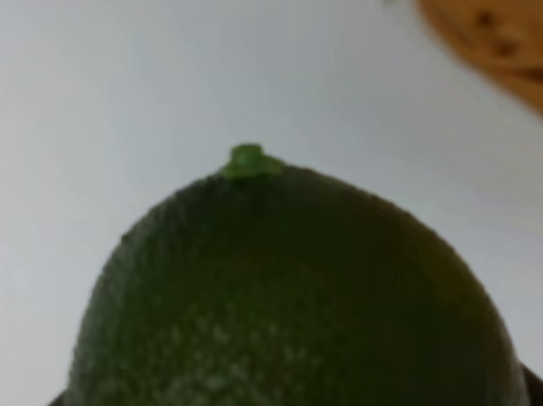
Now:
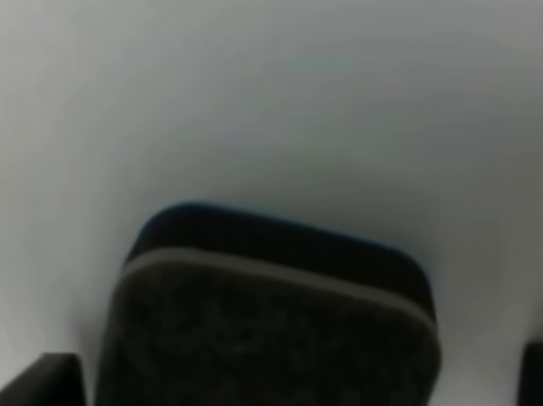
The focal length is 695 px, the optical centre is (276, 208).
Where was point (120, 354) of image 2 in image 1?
out of view
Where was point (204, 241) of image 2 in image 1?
out of view
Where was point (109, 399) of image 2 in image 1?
out of view
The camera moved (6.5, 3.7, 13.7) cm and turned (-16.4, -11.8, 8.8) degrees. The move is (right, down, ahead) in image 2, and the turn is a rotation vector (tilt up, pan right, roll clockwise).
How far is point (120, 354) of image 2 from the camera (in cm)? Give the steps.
Same point in image 1: out of view, so can't triangulate
Depth ≈ 9.9 cm
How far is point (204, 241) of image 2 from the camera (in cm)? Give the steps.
Same point in image 1: out of view, so can't triangulate
Depth ≈ 10.1 cm
